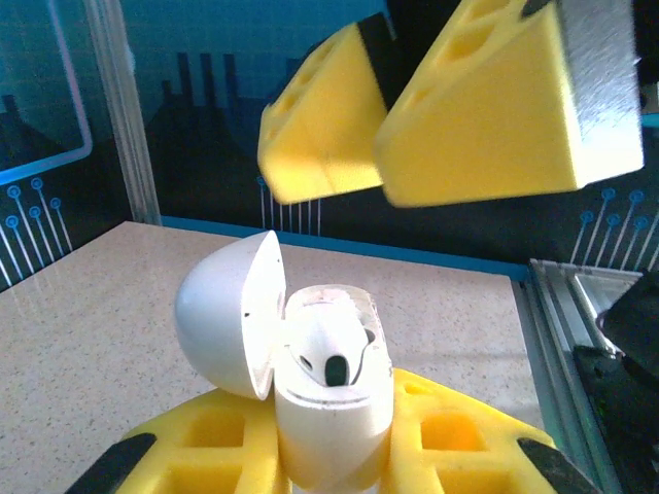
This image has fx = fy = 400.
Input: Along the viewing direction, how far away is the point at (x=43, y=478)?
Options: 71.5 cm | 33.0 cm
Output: 33.0 cm
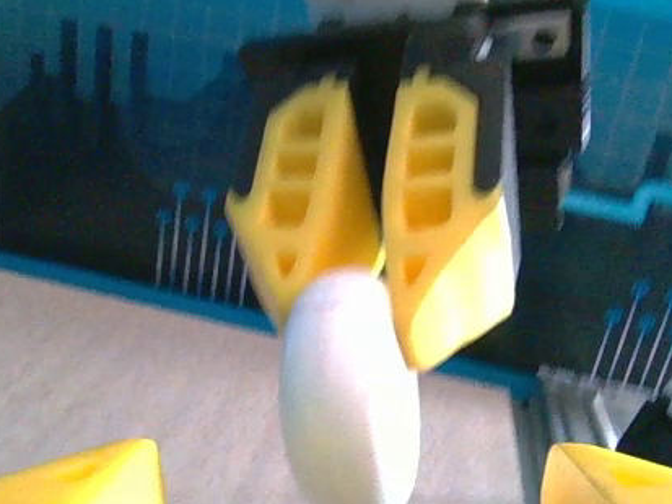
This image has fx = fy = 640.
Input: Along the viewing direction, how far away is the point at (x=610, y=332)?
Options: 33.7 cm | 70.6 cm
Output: 70.6 cm
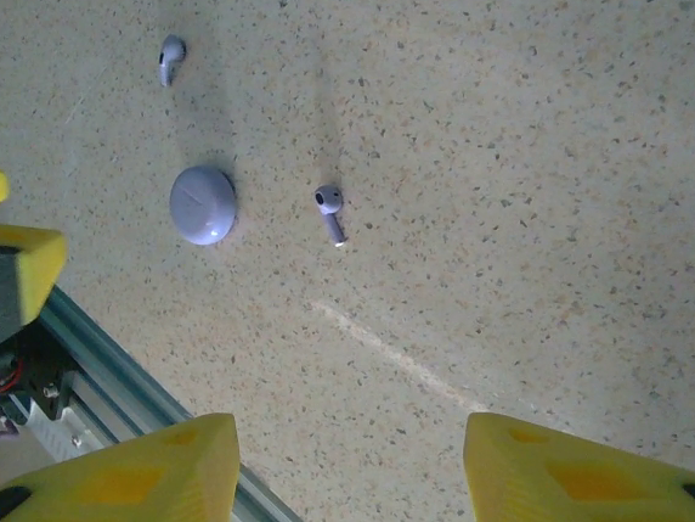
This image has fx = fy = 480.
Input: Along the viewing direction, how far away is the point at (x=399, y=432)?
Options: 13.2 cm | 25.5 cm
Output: 25.5 cm
